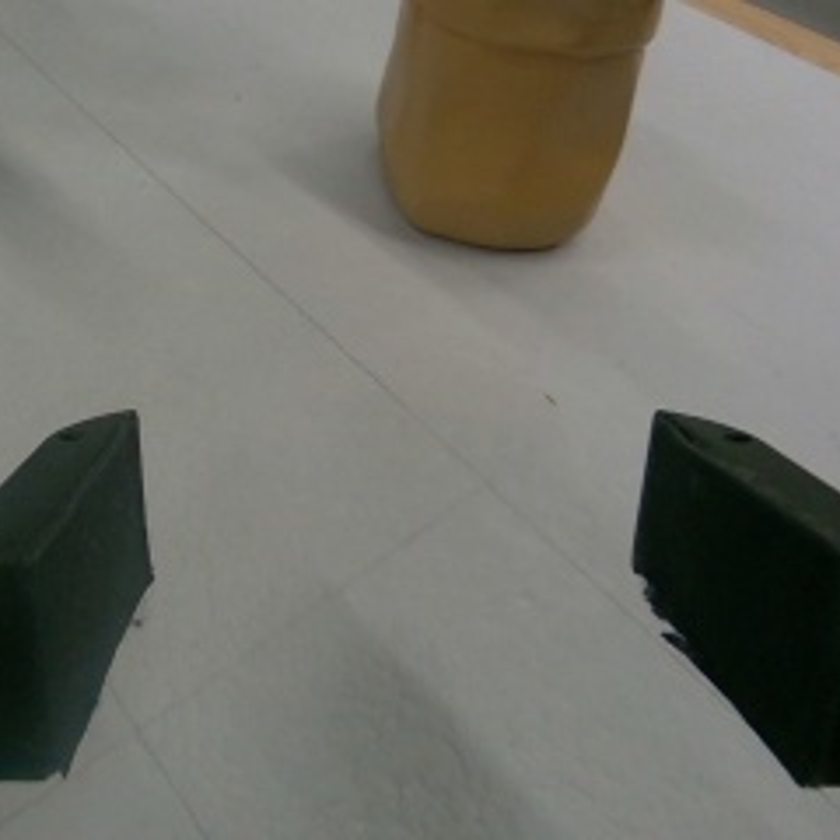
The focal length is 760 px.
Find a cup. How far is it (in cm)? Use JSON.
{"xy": [516, 113], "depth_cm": 20.2}
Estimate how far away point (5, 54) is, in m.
0.282
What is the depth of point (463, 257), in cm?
23.3
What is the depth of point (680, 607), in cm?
9.1
